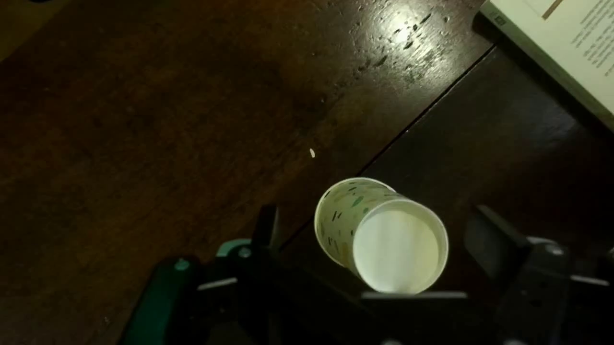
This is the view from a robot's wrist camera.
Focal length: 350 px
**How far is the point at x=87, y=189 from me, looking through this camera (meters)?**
I'd say 0.328 meters.

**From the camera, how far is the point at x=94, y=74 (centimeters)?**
That's 33.9 centimeters.

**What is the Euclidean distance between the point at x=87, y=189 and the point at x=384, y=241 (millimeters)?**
Roughly 278 millimeters.

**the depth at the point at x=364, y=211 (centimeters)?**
It's about 22.3 centimeters away.

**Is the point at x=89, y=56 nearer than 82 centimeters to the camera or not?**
yes

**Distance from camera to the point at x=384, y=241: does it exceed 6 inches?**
yes

